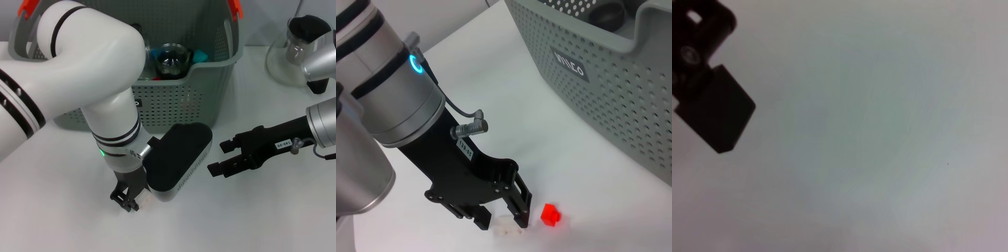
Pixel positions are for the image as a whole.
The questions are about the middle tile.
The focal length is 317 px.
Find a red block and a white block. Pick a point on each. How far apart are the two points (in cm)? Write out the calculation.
Red block: at (550, 214), depth: about 29.8 cm
White block: at (506, 227), depth: about 32.3 cm
Difference in the image plane: about 4.5 cm
Depth difference = 32.3 - 29.8 = 2.5 cm
Straight-line distance = sqrt(difference in the image plane^2 + depth difference^2) = sqrt(4.5^2 + 2.5^2) = 5.1 cm
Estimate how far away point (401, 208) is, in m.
0.41
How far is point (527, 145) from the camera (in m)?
0.38
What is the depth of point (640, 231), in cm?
26.7
